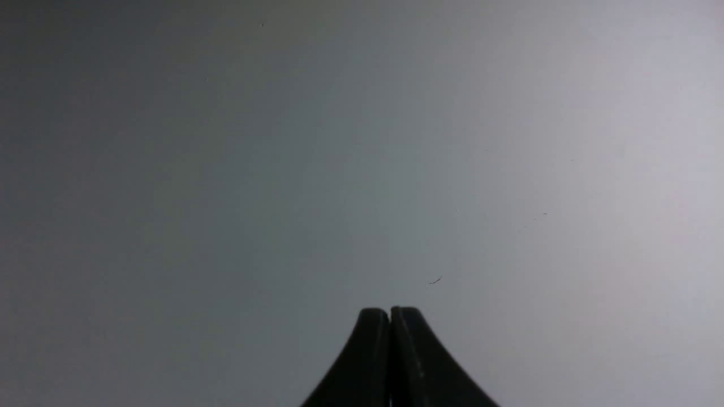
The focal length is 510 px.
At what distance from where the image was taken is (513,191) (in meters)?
0.677

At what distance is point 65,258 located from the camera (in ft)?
2.097

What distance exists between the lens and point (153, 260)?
646 millimetres

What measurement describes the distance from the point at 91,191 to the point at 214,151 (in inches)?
6.25

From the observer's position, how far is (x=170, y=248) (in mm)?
647

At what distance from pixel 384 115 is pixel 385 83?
0.042 m

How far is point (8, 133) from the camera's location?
0.637m

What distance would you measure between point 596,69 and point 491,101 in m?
0.147

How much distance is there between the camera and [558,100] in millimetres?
681

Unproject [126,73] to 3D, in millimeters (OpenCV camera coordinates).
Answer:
(-309, -175, 647)

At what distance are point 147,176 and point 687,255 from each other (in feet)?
2.337

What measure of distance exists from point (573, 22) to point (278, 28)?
0.387 metres

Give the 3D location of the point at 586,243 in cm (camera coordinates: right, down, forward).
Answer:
(28.3, 4.1, 68.2)

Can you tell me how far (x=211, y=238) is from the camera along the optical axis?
651 millimetres

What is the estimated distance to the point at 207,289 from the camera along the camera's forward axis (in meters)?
0.649

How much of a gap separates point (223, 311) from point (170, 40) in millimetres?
349

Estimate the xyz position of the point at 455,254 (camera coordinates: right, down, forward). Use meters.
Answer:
(0.107, 0.054, 0.671)

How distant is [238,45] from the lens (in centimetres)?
65.6
